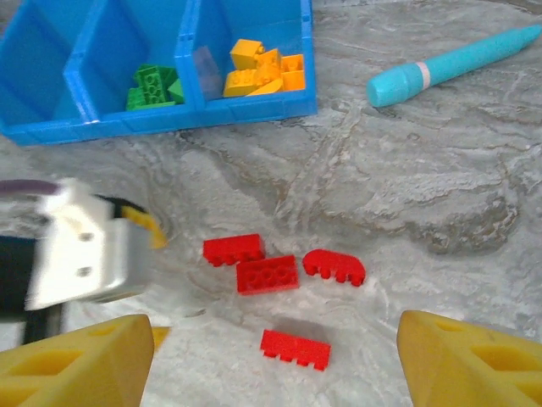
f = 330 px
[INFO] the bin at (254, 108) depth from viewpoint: 0.42 metres
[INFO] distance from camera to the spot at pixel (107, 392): 0.07 metres
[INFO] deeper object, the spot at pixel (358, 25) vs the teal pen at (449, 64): The spot at pixel (358, 25)
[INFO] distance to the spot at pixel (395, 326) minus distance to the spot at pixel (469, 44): -0.10 metres
